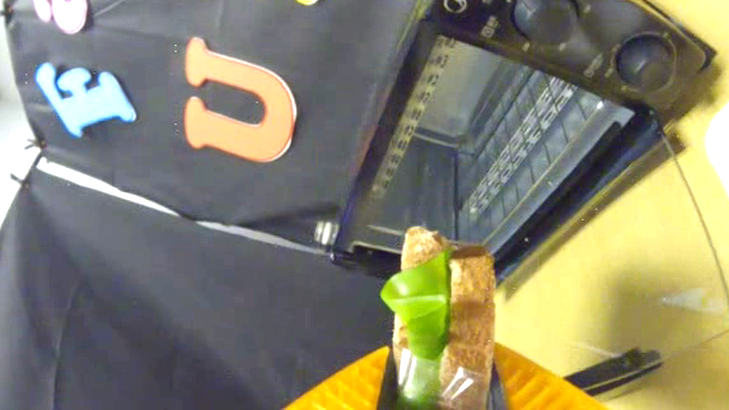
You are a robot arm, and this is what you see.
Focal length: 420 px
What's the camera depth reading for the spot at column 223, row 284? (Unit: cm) 103.7
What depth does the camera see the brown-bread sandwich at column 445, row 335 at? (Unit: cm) 12.2
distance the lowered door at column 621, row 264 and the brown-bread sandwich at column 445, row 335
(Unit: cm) 21.3
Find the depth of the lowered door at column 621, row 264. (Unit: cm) 25.7
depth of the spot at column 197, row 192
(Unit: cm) 112.2
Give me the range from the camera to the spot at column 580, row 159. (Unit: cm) 26.0
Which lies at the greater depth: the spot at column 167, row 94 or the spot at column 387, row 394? spot at column 167, row 94
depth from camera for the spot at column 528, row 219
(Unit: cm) 32.7
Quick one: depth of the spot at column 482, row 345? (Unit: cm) 11.9
